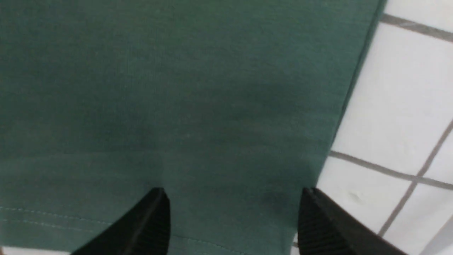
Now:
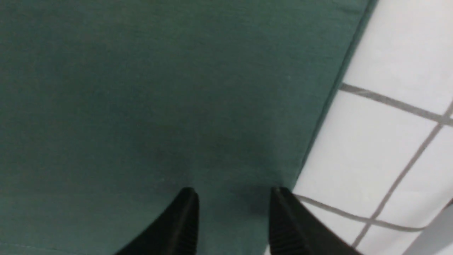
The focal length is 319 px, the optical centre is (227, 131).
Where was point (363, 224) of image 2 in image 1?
[409, 182]
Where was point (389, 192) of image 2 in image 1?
[438, 144]
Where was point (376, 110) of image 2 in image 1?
[423, 45]
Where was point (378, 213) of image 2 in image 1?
[425, 169]
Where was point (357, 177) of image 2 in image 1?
[402, 127]
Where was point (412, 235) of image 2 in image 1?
out of view
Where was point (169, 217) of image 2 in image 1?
on the gripper
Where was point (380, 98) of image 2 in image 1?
[428, 30]
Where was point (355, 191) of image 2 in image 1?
[400, 144]
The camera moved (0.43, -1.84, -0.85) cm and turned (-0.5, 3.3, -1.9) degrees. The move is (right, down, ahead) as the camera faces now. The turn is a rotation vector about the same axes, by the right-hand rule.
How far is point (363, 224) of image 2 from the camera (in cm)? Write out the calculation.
Same point in image 1: (409, 182)
Lens distortion: small
Corrected for the turn = (409, 182) rotated by (0.5, -3.3, 1.9) degrees = (384, 183)
Disparity in y = 183 - 224 = -41 px
Pixels from centre = 183 - 131 = 52 px
Depth = (focal length * move down - pixels from centre * move ahead) / disparity = (319 * (-1.84) - 52 * (-0.85)) / (-41) = (-586.96 - (-44.2)) / (-41) = -542.76 / (-41) = 13.2 cm
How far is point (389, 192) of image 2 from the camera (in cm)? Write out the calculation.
Same point in image 1: (438, 144)
Lens distortion: small
Corrected for the turn = (438, 144) rotated by (0.5, -3.3, 1.9) degrees = (412, 147)
Disparity in y = 147 - 192 = -45 px
Pixels from centre = 147 - 131 = 16 px
Depth = (focal length * move down - pixels from centre * move ahead) / disparity = (319 * (-1.84) - 16 * (-0.85)) / (-45) = (-586.96 - (-13.6)) / (-45) = -573.36 / (-45) = 12.7 cm
